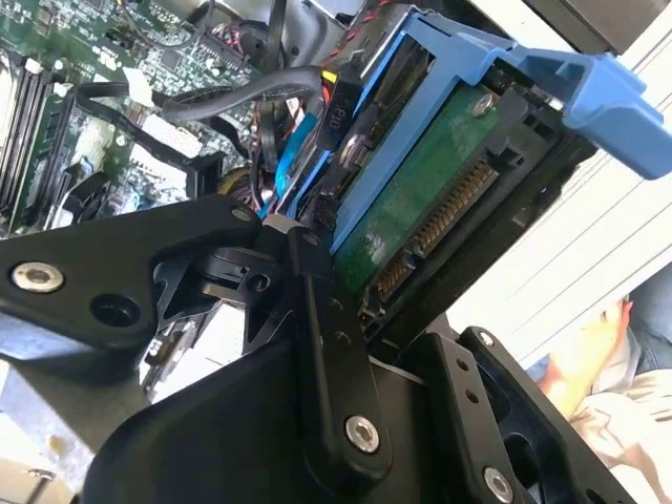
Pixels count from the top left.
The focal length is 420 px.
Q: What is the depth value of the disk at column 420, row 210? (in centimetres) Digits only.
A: 9.8
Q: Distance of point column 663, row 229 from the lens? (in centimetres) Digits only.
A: 38.1
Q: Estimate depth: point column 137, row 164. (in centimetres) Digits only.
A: 33.4
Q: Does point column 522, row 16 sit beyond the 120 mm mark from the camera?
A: yes
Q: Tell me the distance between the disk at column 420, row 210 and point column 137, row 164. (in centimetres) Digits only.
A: 30.3
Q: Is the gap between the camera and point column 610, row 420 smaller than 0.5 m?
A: no
